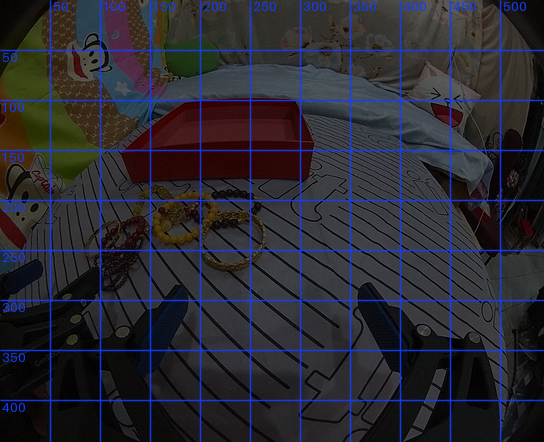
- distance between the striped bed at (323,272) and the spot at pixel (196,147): 18.3 cm
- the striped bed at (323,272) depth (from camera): 16.6 cm
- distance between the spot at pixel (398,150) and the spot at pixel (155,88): 75.7 cm
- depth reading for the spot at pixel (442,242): 18.9 cm
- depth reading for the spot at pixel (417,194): 24.6 cm
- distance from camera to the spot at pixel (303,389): 10.4 cm
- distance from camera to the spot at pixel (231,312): 14.1 cm
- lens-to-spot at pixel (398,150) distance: 35.3 cm
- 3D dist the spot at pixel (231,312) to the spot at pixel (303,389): 7.4 cm
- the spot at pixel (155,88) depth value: 52.5 cm
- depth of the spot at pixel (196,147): 21.0 cm
